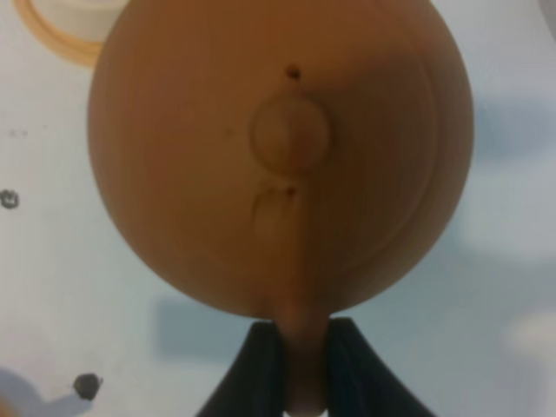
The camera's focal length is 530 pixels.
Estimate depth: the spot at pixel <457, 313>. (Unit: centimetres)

Maybe 24.9 cm.

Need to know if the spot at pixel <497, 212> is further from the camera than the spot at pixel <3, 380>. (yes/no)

Yes

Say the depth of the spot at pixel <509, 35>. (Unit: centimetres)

That's 26.8 cm.

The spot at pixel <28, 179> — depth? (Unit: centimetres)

Somewhere near 20.1 cm.

